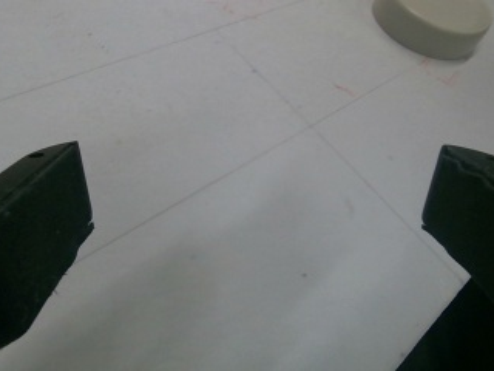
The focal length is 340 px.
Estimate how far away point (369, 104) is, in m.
0.20
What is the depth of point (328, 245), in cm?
15.1
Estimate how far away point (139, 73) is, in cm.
18.2
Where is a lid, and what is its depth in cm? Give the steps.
Location: (434, 25)
Opposite edges: (383, 30), (488, 30)
Size in pixels = 488 − 383 = 105 px
Real size ≈ 7.2 cm
Distance = focal length × real size ÷ size in pixels = 340 × 7.2 ÷ 105 = 23.3 cm
